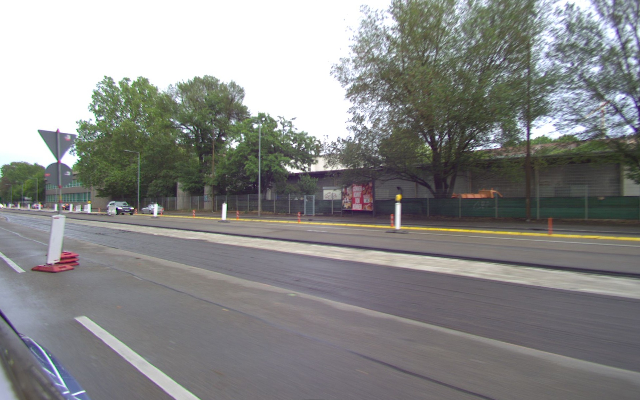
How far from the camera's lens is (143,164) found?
2417 inches

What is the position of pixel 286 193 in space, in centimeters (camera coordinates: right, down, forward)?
(-323, -60, 3778)

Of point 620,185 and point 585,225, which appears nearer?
point 585,225

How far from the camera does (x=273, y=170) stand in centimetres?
3710

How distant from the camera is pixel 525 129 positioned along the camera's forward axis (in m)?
19.5

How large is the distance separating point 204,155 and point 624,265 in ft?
175

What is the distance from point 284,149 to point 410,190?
15.8 metres

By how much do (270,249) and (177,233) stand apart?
316 inches

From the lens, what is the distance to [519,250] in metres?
8.82

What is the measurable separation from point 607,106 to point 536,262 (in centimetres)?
1945

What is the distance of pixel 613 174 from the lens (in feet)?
91.2

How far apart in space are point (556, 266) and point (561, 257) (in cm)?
103

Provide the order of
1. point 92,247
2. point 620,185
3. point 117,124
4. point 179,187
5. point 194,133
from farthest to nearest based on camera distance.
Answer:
1. point 117,124
2. point 179,187
3. point 194,133
4. point 620,185
5. point 92,247

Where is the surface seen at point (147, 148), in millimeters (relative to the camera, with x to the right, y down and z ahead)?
(-36159, -10505, 71579)

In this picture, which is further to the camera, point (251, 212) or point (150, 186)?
point (150, 186)

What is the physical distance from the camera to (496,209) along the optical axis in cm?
2369

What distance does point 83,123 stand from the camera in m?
62.6

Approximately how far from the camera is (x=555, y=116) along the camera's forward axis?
809 inches

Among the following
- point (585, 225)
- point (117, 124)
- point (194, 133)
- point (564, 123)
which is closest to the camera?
point (564, 123)

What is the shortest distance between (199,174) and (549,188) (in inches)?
1867

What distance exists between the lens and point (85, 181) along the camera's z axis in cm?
6890

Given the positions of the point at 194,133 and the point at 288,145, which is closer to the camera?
the point at 288,145

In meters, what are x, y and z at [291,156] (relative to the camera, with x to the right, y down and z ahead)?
(-2.96, -5.12, 41.84)
